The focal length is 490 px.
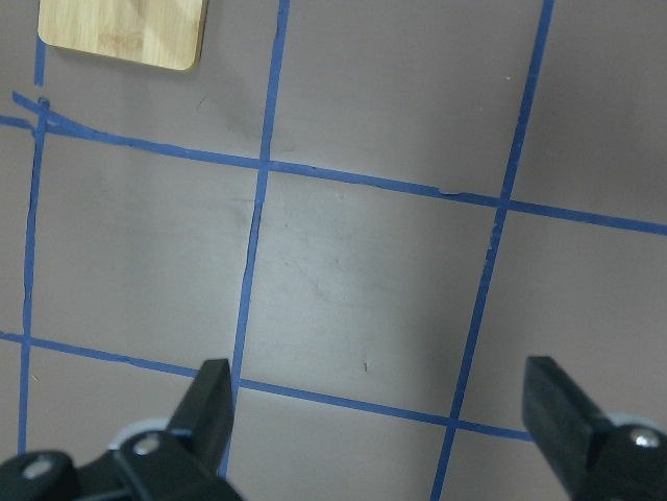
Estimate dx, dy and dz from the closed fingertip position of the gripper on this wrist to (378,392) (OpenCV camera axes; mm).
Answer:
(28, 115, 361)

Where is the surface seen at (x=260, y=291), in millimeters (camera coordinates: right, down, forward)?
(-85, 45, 510)

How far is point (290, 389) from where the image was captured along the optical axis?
527mm

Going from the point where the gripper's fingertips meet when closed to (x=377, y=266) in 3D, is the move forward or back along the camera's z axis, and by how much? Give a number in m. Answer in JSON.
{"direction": "forward", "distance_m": 0.336}

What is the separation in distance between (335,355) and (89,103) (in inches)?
14.09

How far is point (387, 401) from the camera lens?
52.1 cm

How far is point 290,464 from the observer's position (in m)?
0.544

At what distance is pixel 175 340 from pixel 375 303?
0.220 m

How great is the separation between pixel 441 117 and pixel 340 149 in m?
0.101

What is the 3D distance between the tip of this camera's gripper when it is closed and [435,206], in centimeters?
34.0

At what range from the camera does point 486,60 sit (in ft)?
1.484

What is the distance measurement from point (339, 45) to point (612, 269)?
1.123 ft

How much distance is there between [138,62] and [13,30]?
5.30 inches

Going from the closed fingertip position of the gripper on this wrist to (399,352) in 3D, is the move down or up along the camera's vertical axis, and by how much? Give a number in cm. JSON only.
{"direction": "down", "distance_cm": 6.9}

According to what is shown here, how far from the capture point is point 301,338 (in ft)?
1.692

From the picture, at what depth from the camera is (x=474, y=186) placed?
474 millimetres

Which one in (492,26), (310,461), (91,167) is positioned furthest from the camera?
(310,461)

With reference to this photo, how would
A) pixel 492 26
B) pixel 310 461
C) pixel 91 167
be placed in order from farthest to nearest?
pixel 310 461 → pixel 91 167 → pixel 492 26

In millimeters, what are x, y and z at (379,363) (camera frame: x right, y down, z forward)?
(40, 121, 514)

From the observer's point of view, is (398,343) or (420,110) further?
(398,343)

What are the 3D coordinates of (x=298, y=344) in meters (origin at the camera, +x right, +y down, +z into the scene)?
(-0.046, 0.102, 0.517)

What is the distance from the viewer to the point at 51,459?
95 mm

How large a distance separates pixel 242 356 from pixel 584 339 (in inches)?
13.94

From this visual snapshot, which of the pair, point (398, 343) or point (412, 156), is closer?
point (412, 156)

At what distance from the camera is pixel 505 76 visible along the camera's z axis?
45.3cm

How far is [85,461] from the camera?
0.562 metres
